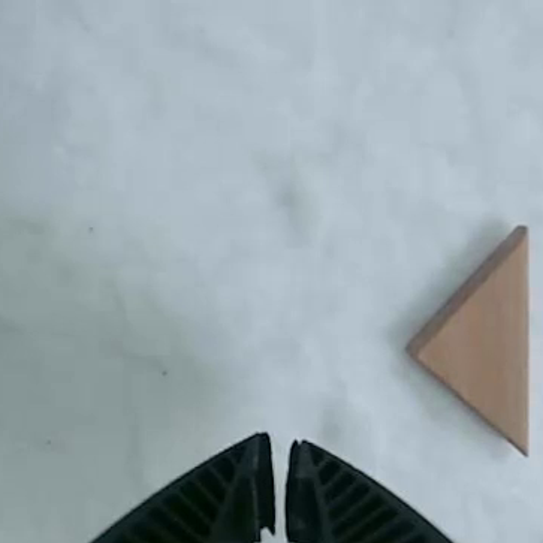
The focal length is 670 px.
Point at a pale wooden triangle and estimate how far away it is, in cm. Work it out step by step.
Position in the image: (485, 341)
Opposite edges: (412, 340), (528, 340)
Span in pixels = 528 - 412 = 116 px
Real span ≈ 2.4 cm
Distance = focal length * real span / span in pixels = 670 * 2.4 / 116 = 13.9 cm
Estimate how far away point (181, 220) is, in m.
0.143
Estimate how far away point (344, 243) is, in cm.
14.2
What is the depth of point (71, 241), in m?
0.145
